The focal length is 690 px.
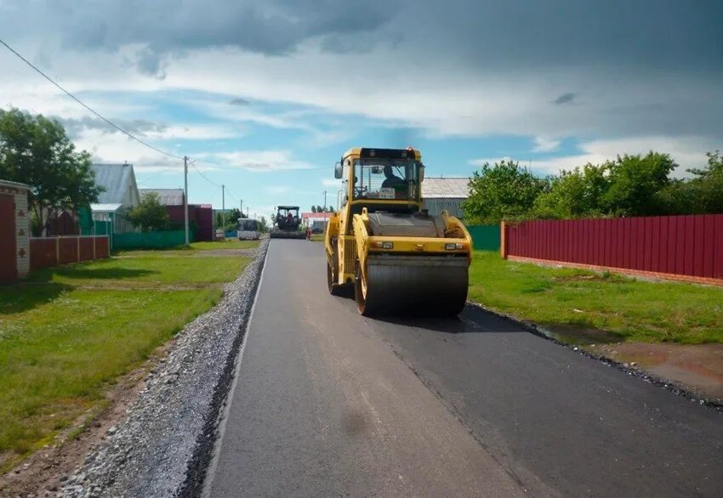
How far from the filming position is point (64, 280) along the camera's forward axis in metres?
24.1

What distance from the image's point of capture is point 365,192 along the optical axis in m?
15.5

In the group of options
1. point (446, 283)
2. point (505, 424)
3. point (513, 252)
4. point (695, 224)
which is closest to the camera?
point (505, 424)

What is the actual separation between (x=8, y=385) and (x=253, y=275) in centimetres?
1628

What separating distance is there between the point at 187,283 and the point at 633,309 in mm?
15136

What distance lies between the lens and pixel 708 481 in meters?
5.07

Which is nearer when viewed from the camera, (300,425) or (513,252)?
(300,425)

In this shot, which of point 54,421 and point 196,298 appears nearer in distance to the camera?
point 54,421

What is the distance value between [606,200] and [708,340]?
2505cm

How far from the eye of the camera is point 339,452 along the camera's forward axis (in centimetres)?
569

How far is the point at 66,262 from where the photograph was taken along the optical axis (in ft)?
103

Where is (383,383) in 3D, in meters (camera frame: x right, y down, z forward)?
(0.25, 1.55, 8.01)

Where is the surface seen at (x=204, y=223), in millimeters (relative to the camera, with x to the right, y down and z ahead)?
(-17043, -2725, 75438)

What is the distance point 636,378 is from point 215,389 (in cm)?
498

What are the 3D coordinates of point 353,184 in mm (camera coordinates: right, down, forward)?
(-179, -1422, 15383)

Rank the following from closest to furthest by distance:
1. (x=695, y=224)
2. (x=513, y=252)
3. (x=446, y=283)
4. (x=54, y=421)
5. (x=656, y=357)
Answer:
(x=54, y=421), (x=656, y=357), (x=446, y=283), (x=695, y=224), (x=513, y=252)

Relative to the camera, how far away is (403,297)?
496 inches

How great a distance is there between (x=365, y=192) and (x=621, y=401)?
9.15 metres

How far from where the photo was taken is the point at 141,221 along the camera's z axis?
195 feet

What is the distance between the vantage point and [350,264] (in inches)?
586

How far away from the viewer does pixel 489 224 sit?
38594mm

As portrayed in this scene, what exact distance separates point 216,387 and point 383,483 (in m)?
3.56

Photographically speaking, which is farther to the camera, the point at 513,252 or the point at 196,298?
the point at 513,252
